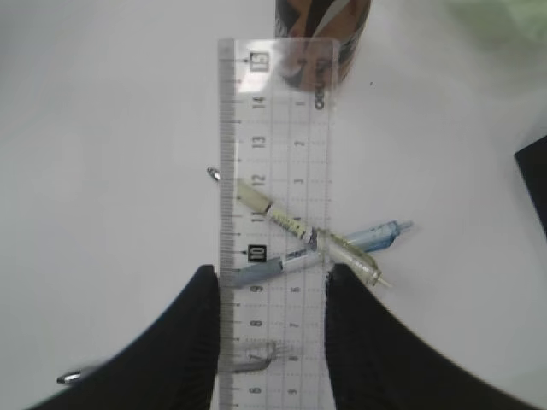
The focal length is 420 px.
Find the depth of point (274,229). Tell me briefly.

Point (274,229) sits about 10.8 centimetres away.

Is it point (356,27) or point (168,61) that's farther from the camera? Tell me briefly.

Point (168,61) is deeper.

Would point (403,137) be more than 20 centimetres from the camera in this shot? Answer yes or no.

Yes.

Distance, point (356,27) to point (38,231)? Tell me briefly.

They're about 25.2 centimetres apart.

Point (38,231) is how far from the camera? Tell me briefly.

Depth: 29.6 centimetres.

